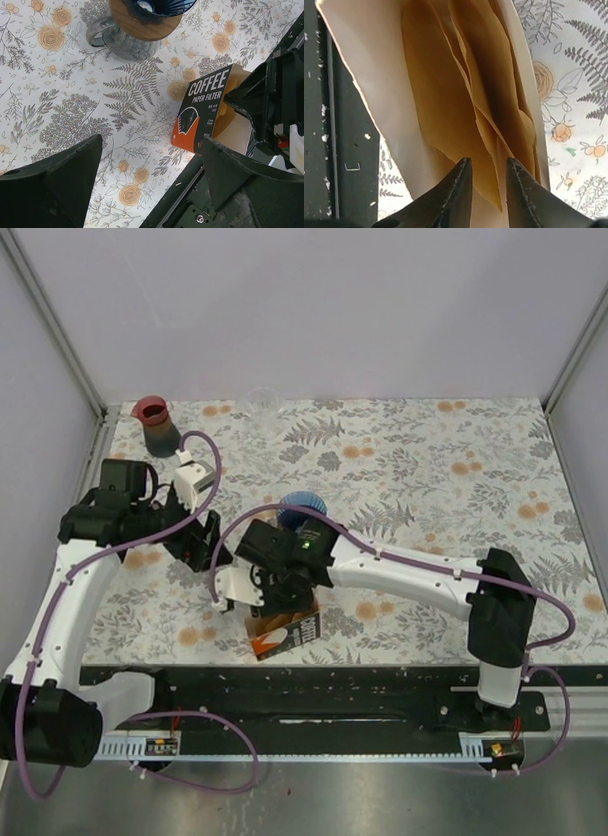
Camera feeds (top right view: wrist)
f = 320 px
[request] Range to the brown paper coffee filter near 472,63 in meters?
[reply] ~0.157 meters
[request] Tell me the sideways distance I'd have to cover to line up with the brown paper coffee filter near 472,63. (in meters)
[reply] 0.007 meters to the left
